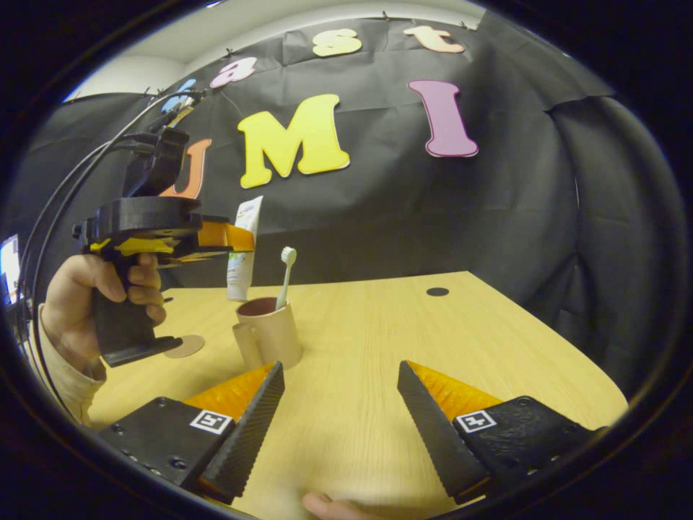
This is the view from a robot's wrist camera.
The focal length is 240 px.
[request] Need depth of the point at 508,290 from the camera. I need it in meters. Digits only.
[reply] 0.581
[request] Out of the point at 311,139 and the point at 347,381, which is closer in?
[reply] point at 347,381
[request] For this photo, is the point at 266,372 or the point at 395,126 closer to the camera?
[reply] point at 266,372
